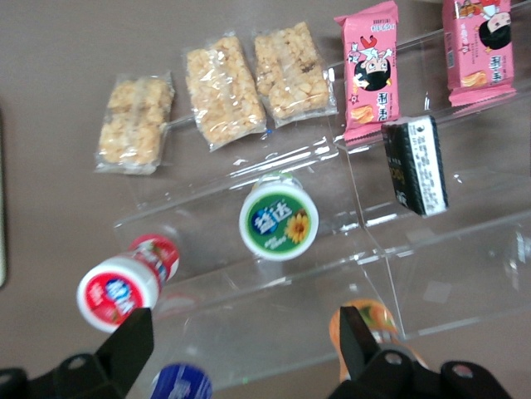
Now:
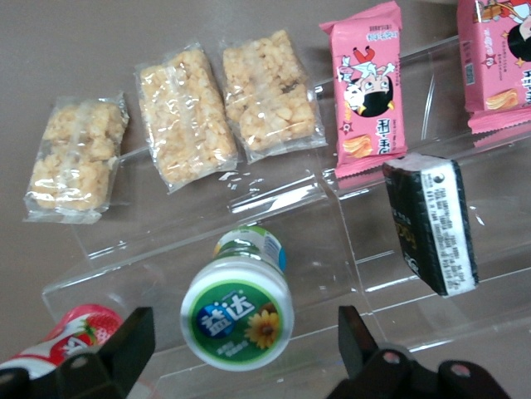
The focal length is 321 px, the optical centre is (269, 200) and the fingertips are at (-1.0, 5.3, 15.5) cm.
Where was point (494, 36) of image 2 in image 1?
[469, 29]
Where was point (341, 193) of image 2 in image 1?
[349, 148]
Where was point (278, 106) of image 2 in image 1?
[300, 82]
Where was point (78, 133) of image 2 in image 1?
[137, 102]
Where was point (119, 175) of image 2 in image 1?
[167, 139]
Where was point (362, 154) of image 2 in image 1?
[365, 120]
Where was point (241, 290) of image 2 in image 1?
[283, 199]
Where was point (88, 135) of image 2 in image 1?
[145, 104]
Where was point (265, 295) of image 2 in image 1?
[299, 203]
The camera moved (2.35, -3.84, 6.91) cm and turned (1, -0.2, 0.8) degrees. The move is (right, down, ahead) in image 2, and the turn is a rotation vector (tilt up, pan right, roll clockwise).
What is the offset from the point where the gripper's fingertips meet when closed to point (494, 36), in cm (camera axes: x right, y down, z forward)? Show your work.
Same point in image 1: (469, 29)
Lens distortion: small
Corrected for the turn = (469, 29) rotated by (-1, 0.2, -0.8) degrees = (466, 33)
Shift in x = 466 - 494 = -28 px
Pixels from centre = 466 - 269 = 197 px
Depth = (focal length * move right - pixels from centre * move ahead) / shift = (321 * 2.35 - 197 * 6.91) / (-28) = (754.35 - 1361.27) / (-28) = -606.92 / (-28) = 21.7 cm
Right of the camera ~ 15.5 cm
Down from the camera ~ -11.3 cm
Offset = (right, down, depth) - fingertips = (15.5, -11.3, 21.7) - (-1.0, 5.3, 15.5) = (16.5, -16.6, 6.2) cm
Between the fingers? no
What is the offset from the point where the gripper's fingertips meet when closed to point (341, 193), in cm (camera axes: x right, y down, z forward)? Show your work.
Same point in image 1: (349, 148)
Lens distortion: small
Corrected for the turn = (349, 148) rotated by (-1, 0.2, -0.8) degrees = (349, 153)
Shift in y = 153 - 193 = -40 px
Pixels from centre = 153 - 200 = -47 px
Depth = (focal length * move down - pixels from centre * move ahead) / shift = (321 * (-3.84) - (-47) * 6.91) / (-40) = (-1232.64 - (-324.77)) / (-40) = -907.87 / (-40) = 22.7 cm
Right of the camera = (x - centre x) * depth / focal length = (341 - 269) * 22.7 / 321 = 5.1 cm
Down from the camera = (y - centre y) * depth / focal length = (193 - 200) * 22.7 / 321 = -0.5 cm
Offset = (right, down, depth) - fingertips = (5.1, -0.5, 22.7) - (-1.0, 5.3, 15.5) = (6.1, -5.8, 7.2) cm
Between the fingers? no
